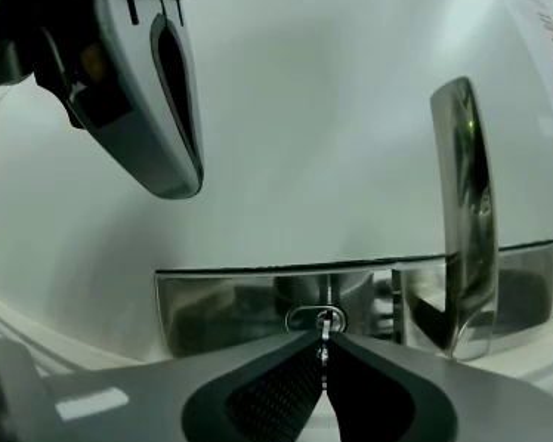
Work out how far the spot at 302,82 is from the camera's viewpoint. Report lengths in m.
Estimated at 0.164 metres.
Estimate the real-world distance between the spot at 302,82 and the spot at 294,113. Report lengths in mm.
I get 30 millimetres.
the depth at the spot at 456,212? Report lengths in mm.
Maybe 77 millimetres.
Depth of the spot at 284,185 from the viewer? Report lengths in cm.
16.2 centimetres, roughly.
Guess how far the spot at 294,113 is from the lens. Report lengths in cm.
16.4 centimetres.
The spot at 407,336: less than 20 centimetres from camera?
yes
